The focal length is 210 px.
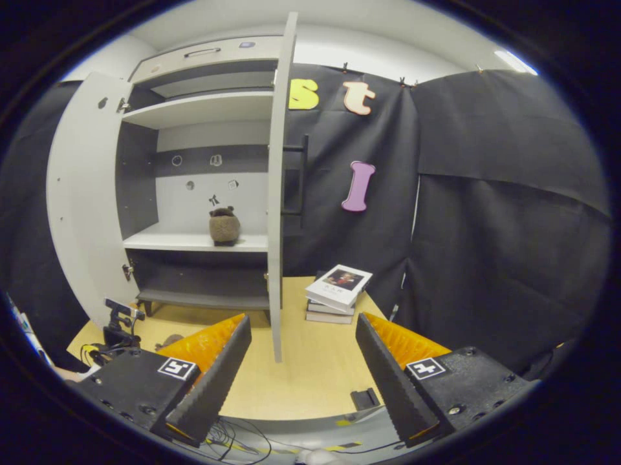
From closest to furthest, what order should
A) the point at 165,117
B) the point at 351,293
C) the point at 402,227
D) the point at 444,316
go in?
the point at 165,117, the point at 351,293, the point at 444,316, the point at 402,227

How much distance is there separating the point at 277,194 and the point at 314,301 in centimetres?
59.1

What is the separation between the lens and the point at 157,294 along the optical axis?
51.1 centimetres

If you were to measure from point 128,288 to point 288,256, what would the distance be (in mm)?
797

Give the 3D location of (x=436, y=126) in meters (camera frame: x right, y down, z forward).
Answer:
(0.655, -0.622, 0.774)

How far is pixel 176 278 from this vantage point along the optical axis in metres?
0.632

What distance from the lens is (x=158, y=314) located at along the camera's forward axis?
0.553m

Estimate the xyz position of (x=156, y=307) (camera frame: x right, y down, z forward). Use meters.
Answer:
(-0.601, 0.335, 0.589)

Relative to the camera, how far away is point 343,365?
1.536 ft

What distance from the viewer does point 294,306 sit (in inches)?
29.96

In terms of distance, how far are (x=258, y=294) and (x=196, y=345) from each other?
56.7cm

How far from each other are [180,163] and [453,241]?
4.053 feet

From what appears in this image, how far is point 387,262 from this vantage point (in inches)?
44.87

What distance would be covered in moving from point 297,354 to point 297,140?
1.020 m

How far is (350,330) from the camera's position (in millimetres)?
630

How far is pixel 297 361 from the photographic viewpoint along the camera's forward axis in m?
0.479

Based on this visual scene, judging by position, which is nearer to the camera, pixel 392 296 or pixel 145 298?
pixel 145 298

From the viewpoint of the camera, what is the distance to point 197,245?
49.5 cm

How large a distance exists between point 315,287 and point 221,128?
2.518ft

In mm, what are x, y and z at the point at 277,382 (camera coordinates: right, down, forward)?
(-80, 444, 394)

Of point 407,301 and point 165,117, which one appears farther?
point 407,301

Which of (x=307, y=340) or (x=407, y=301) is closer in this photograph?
(x=307, y=340)

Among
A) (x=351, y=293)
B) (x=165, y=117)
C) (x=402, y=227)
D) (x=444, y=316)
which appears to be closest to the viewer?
(x=165, y=117)
